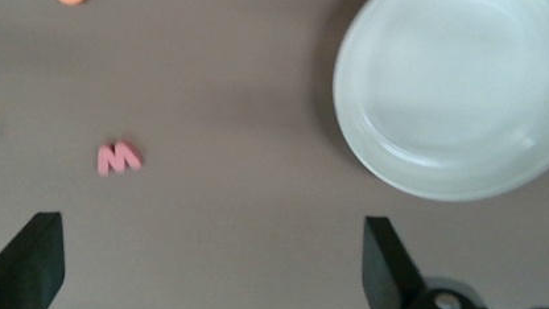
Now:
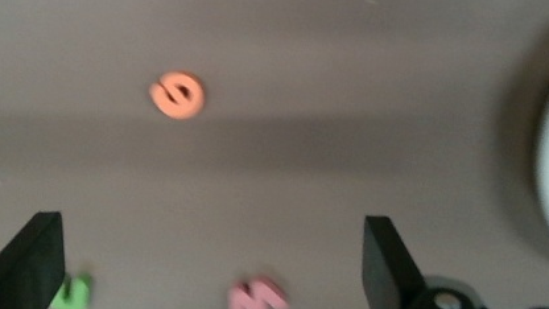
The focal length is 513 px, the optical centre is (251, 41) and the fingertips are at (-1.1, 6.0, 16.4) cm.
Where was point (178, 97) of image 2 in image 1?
out of view
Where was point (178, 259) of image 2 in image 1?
[62, 117]
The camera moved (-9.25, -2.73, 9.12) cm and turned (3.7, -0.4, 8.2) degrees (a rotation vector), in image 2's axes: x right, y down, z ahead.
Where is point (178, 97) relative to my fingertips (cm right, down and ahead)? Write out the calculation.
Same point in image 1: out of view, so can't triangulate
Depth by eye ≈ 28.3 cm
Right of the camera = (x - centre x) · depth / focal length = (178 - 251) · 28.3 / 513 = -4.0 cm
Down from the camera = (y - centre y) · depth / focal length = (97 - 41) · 28.3 / 513 = 3.1 cm
Offset = (right, down, depth) - fingertips = (-4.0, 3.1, 28.3) - (-1.1, 6.0, 16.4) = (-2.9, -2.9, 11.9) cm
Between the fingers? no
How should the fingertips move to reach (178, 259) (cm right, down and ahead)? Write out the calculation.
Same point in image 1: (62, 117)
Lens distortion: small
With the camera's turn undone = (62, 117) rotated by (-3.7, 0.4, -8.2) degrees = (79, 177)
Disparity in x = 79 - 178 = -99 px
Pixels from centre = 79 - 251 = -172 px
Depth = (focal length · move right - pixels from centre · move ahead) / disparity = (513 · (-9.25) - (-172) · 9.12) / (-99) = (-4745.25 - (-1568.64)) / (-99) = -3176.61 / (-99) = 32.1 cm
Right of the camera = (x - centre x) · depth / focal length = (178 - 251) · 32.1 / 513 = -4.6 cm
Down from the camera = (y - centre y) · depth / focal length = (259 - 41) · 32.1 / 513 = 13.6 cm
Offset = (right, down, depth) - fingertips = (-4.6, 13.6, 32.1) - (-1.1, 6.0, 16.4) = (-3.5, 7.6, 15.7) cm
Between the fingers? no
